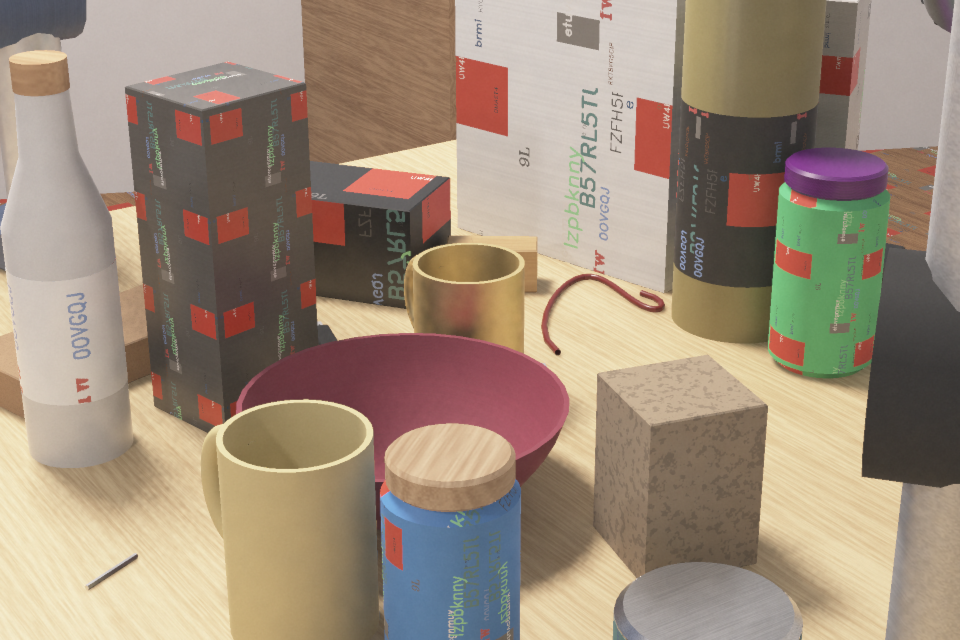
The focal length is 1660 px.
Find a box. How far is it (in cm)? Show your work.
Position in the image: (222, 232)
Edges: (140, 254), (312, 238)
Span in the image = √((312 - 140)² + (254 - 238)²) = 173 px
Real span ≈ 10.1 cm
Depth = focal length × real span / span in the image = 1660 × 10.1 / 173 = 96.9 cm
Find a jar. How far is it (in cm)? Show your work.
Position in the image: (451, 536)
Edges: (381, 532), (520, 532)
Span in the image = 520 - 381 = 139 px
Real span ≈ 6.1 cm
Depth = focal length × real span / span in the image = 1660 × 6.1 / 139 = 72.8 cm
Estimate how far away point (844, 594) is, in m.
0.823
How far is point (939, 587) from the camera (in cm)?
61.1
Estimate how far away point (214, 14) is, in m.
3.493
